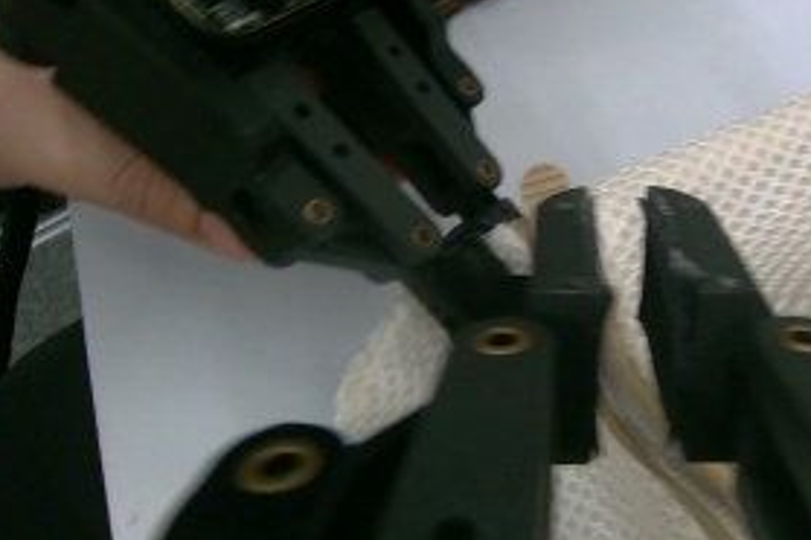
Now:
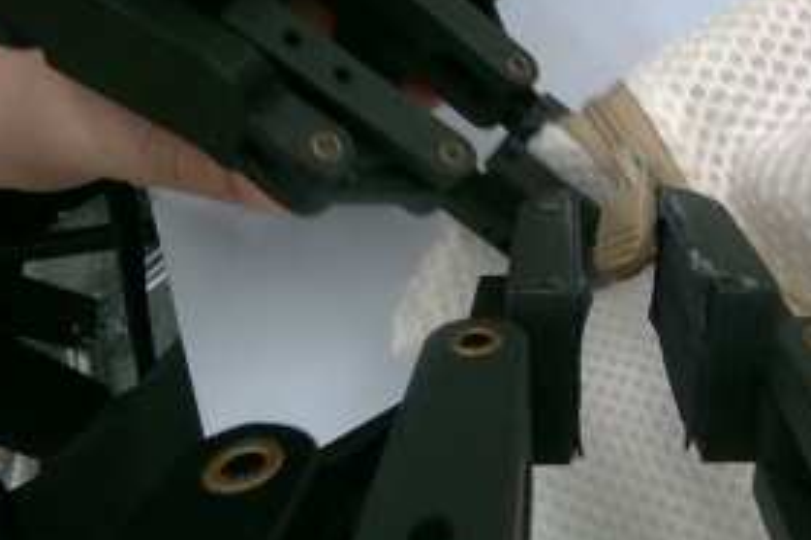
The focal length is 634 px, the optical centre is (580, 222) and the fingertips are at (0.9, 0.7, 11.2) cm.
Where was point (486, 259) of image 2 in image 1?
[432, 338]
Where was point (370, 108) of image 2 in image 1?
[361, 185]
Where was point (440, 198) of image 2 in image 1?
[401, 271]
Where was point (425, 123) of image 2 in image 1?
[405, 209]
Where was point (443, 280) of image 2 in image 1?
[390, 355]
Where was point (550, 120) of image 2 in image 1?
[505, 221]
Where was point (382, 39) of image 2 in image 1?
[367, 115]
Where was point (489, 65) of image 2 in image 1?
[461, 163]
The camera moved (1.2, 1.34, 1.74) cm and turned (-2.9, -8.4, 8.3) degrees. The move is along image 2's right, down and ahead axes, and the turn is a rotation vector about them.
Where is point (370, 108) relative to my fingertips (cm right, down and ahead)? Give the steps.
Same point in image 1: (361, 185)
Lens distortion: small
Without the rotation = (361, 185) rotated by (2.9, 8.4, -8.3) degrees = (455, 179)
Disparity in x = 455 - 370 = 85 px
Pixels from centre = 455 - 580 = -125 px
Depth = (focal length × move right - pixels from centre × move ahead) / disparity = (634 × 1.2 - (-125) × 1.74) / 85 = (760.8 - (-217.5)) / 85 = 978.3 / 85 = 11.5 cm
Right of the camera = (x - centre x) × depth / focal length = (370 - 580) × 11.5 / 634 = -3.8 cm
Down from the camera = (y - centre y) × depth / focal length = (108 - 222) × 11.5 / 634 = -2.1 cm
Offset = (right, down, depth) - fingertips = (-3.8, -2.1, 11.5) - (0.9, 0.7, 11.2) = (-4.7, -2.8, 0.3) cm
Would the fingertips close on that exact spot? no
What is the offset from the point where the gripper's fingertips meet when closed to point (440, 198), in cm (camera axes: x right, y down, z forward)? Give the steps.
Same point in image 1: (401, 271)
Lens distortion: small
Without the rotation = (401, 271) rotated by (2.9, 8.4, -8.3) degrees = (504, 256)
Disparity in x = 504 - 440 = 64 px
Pixels from centre = 504 - 580 = -76 px
Depth = (focal length × move right - pixels from centre × move ahead) / disparity = (634 × 1.2 - (-76) × 1.74) / 64 = (760.8 - (-132.24)) / 64 = 893.04 / 64 = 14.0 cm
Right of the camera = (x - centre x) × depth / focal length = (440 - 580) × 14.0 / 634 = -3.1 cm
Down from the camera = (y - centre y) × depth / focal length = (198 - 222) × 14.0 / 634 = -0.5 cm
Offset = (right, down, depth) - fingertips = (-3.1, -0.5, 14.0) - (0.9, 0.7, 11.2) = (-4.0, -1.2, 2.8) cm
Would the fingertips close on that exact spot? no
